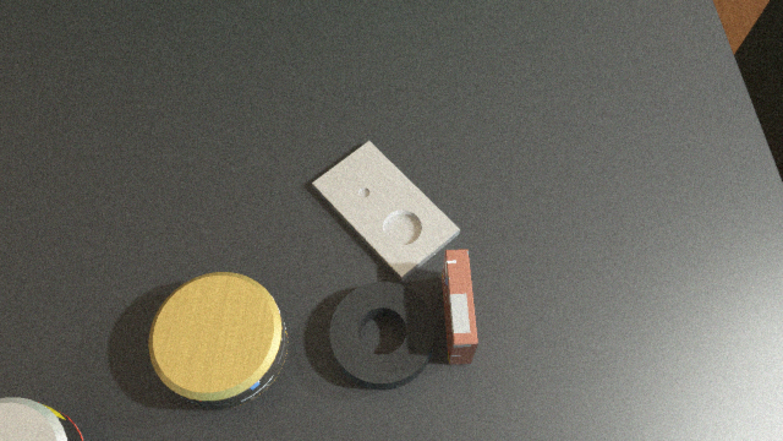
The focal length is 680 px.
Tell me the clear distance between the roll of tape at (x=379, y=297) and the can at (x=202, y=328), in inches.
1.2
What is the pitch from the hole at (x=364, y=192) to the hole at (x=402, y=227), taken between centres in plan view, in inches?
1.6
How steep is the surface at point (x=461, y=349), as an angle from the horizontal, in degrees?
89
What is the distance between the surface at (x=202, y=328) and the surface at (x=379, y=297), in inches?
4.6
